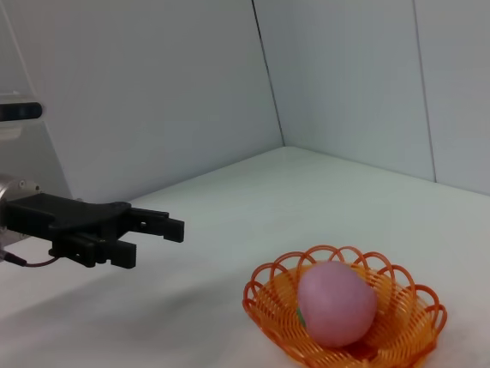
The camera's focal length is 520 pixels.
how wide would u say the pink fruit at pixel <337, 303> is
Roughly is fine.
Around 0.06 m across.
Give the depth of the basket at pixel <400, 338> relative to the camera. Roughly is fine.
Its depth is about 0.40 m.
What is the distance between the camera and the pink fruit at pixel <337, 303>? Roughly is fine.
Roughly 0.39 m from the viewpoint.
